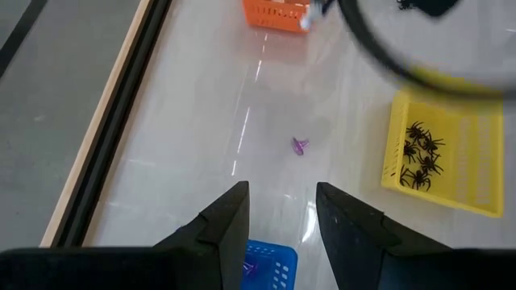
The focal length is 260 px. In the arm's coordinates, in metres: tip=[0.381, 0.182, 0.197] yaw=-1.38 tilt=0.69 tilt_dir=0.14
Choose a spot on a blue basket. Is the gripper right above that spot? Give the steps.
Blue basket: pixel (271, 258)
Where the gripper would land: (263, 223)
Error right in the image: about 0.007 m
Error up in the image: about -0.037 m
Image right, in the arm's axes = (cos(yaw), sin(yaw)) = (cos(-1.38), sin(-1.38)) = (0.190, -0.982)
Image up, in the arm's axes = (-sin(yaw), cos(yaw)) = (0.982, 0.190)
Move = error right * image right + error up * image up = 0.007 * (0.190, -0.982) + (-0.037) * (0.982, 0.190) = (-0.035, -0.014) m
Goal = tip + move = (0.381, 0.182) + (-0.035, -0.014) = (0.346, 0.168) m
Length of the move = sqrt((-0.035)^2 + (-0.014)^2) = 0.038 m
Lined up (within 0.02 m)? 0.038 >= 0.02, so no
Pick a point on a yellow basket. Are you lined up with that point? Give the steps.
Yellow basket: pixel (466, 123)
Where the gripper would land: (263, 223)
Error right in the image: about 0.257 m
Error up in the image: about 0.120 m
Image right, in the arm's axes = (cos(yaw), sin(yaw)) = (cos(-1.38), sin(-1.38)) = (0.190, -0.982)
Image up, in the arm's axes = (-sin(yaw), cos(yaw)) = (0.982, 0.190)
Move = error right * image right + error up * image up = 0.257 * (0.190, -0.982) + 0.120 * (0.982, 0.190) = (0.167, -0.230) m
Goal = tip + move = (0.381, 0.182) + (0.167, -0.230) = (0.548, -0.048) m
Length of the move = sqrt(0.167^2 + (-0.230)^2) = 0.284 m
Lined up (within 0.02 m)? 0.284 >= 0.02, so no
